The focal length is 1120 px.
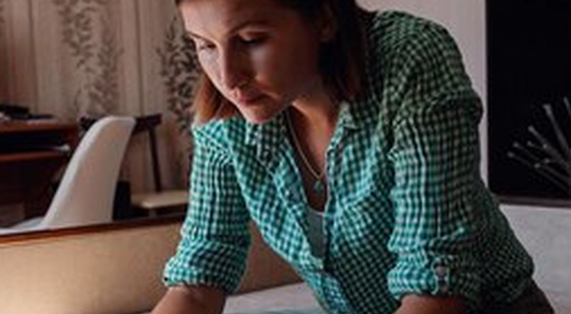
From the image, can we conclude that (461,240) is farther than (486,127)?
No

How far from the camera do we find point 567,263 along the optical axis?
240 cm

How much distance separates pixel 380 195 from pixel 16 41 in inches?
156

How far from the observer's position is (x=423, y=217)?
49.1 inches

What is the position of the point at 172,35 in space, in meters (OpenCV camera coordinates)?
(-0.57, -0.61, 5.66)

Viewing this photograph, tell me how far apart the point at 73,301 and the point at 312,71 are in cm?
107

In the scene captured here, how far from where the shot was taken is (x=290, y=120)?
4.71ft

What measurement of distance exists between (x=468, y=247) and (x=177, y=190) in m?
4.30

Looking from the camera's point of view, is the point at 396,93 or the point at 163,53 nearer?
the point at 396,93

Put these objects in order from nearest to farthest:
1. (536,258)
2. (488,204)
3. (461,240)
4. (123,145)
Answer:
(461,240)
(488,204)
(536,258)
(123,145)

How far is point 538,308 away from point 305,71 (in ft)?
1.59

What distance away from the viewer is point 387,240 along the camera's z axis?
1.37 m

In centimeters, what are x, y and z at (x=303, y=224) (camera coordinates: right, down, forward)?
(2, 9, 140)

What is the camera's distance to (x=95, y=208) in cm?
364

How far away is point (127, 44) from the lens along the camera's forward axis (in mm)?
5463

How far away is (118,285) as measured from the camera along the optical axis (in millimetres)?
2258

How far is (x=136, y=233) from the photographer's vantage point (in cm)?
228

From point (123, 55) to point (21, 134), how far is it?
912 millimetres

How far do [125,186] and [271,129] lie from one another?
361cm

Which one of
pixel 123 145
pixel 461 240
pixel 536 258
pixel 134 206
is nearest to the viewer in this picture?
pixel 461 240

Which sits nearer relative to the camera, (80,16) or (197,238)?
(197,238)

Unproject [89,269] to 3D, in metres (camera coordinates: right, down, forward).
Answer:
(-0.39, 0.22, 2.21)

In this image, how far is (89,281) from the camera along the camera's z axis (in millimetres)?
2207
